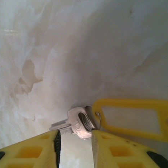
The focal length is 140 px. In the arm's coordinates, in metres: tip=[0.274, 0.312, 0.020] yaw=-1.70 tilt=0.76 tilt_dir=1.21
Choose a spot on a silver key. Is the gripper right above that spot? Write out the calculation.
Silver key: at (78, 124)
Where the gripper would land: (85, 129)
Offset right in the picture ~ -0.007 m
Offset up in the picture ~ 0.001 m
Picture right, in the arm's axes = (cos(yaw), sin(yaw)) = (cos(-1.70), sin(-1.70)) = (-0.129, -0.992)
Picture up, in the arm's axes = (-sin(yaw), cos(yaw)) = (0.992, -0.129)
Move = offset right * picture right + offset up * picture up = -0.007 * (-0.129, -0.992) + 0.001 * (0.992, -0.129) = (0.002, 0.007) m
Goal = tip + move = (0.274, 0.312) + (0.002, 0.007) = (0.276, 0.319) m
Length of the move = sqrt(0.002**2 + 0.007**2) = 0.007 m
Lined up (within 0.02 m)? 0.007 < 0.02, so yes
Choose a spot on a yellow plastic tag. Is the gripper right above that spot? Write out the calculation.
Yellow plastic tag: at (139, 116)
Where the gripper would land: (85, 129)
Offset right in the picture ~ 0.033 m
Offset up in the picture ~ 0.022 m
Picture right, in the arm's axes = (cos(yaw), sin(yaw)) = (cos(-1.70), sin(-1.70)) = (-0.129, -0.992)
Picture up, in the arm's axes = (-sin(yaw), cos(yaw)) = (0.992, -0.129)
Move = offset right * picture right + offset up * picture up = 0.033 * (-0.129, -0.992) + 0.022 * (0.992, -0.129) = (0.018, -0.036) m
Goal = tip + move = (0.274, 0.312) + (0.018, -0.036) = (0.292, 0.276) m
Length of the move = sqrt(0.018**2 + (-0.036)**2) = 0.040 m
Lined up (within 0.02 m)? 0.040 >= 0.02, so no
